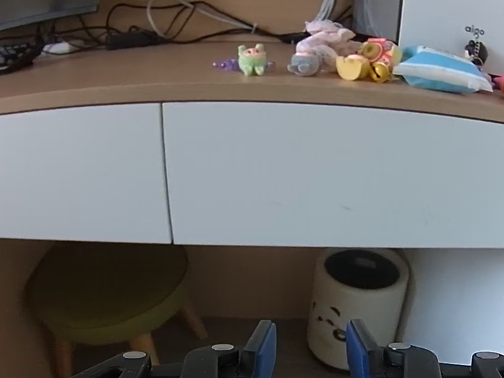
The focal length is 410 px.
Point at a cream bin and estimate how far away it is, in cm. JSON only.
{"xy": [356, 307], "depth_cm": 92.1}
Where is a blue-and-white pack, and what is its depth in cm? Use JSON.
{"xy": [443, 70], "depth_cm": 36.4}
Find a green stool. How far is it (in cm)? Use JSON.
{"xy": [109, 290], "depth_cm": 78.6}
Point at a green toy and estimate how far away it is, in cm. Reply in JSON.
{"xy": [253, 58], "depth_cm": 37.2}
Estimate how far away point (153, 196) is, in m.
0.387
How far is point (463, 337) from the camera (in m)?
0.699
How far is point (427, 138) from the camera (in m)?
0.380
